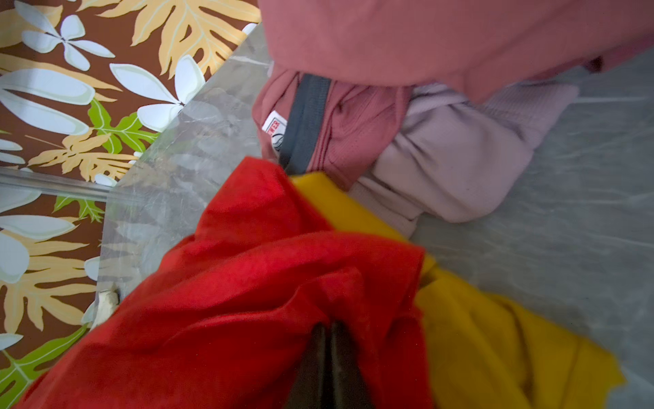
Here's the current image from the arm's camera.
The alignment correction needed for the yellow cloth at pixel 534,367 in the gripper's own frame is 9.2 cm to the right and 1.7 cm down.
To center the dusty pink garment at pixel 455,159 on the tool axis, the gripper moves 7.7 cm to the right and 4.8 cm up.
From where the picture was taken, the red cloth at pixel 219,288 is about 9.6 cm away.
